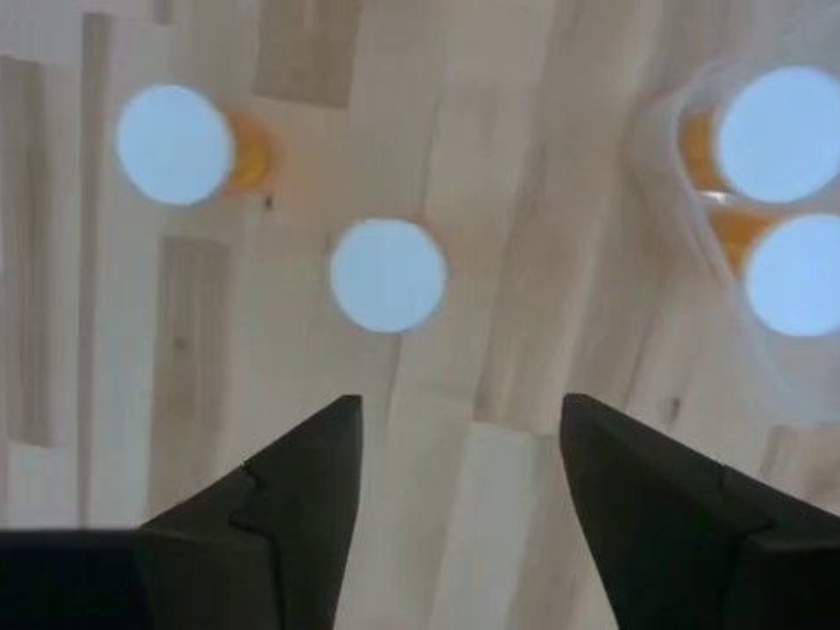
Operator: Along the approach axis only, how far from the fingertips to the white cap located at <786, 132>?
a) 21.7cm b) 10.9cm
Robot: b) 10.9cm
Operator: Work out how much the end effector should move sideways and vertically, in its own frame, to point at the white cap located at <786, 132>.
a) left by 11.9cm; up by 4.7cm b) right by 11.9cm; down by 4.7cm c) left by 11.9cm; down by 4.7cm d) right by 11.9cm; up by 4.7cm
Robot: d) right by 11.9cm; up by 4.7cm
